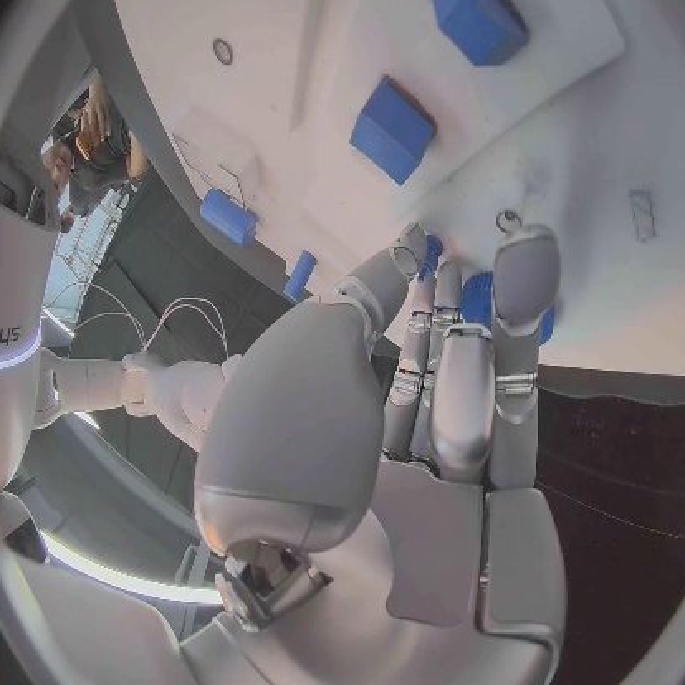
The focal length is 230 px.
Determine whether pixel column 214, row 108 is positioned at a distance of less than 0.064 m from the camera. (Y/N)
N
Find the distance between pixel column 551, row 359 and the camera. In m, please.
Roughly 0.135 m from the viewpoint.
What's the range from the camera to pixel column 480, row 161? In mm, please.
61 mm from the camera.
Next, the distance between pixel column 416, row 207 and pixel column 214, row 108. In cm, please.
13.2 cm or so.
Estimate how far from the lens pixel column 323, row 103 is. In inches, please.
2.9 in or so.
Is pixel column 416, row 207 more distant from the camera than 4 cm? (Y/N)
Y
